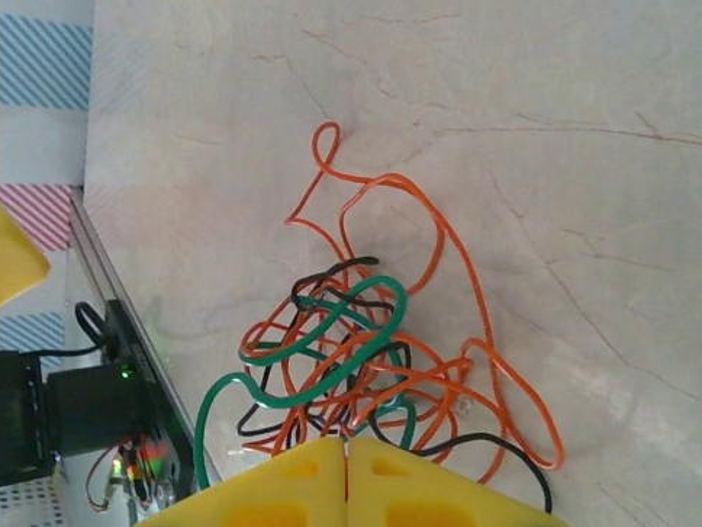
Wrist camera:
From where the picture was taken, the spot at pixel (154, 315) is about 0.411 m away.
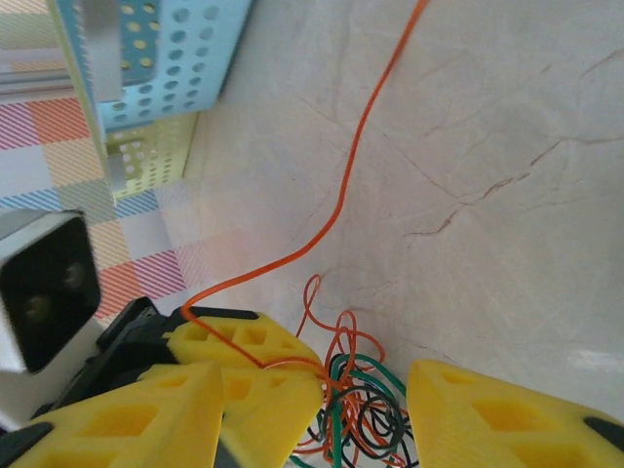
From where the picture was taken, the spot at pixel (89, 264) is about 0.148 m away.
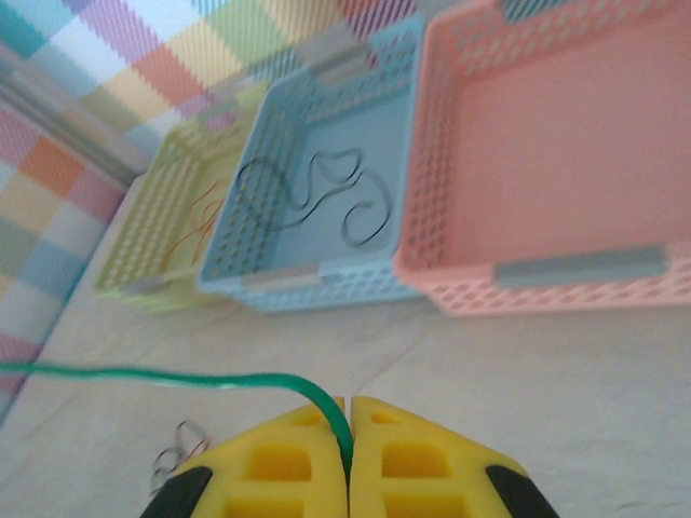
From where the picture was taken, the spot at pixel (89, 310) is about 0.677 m away.
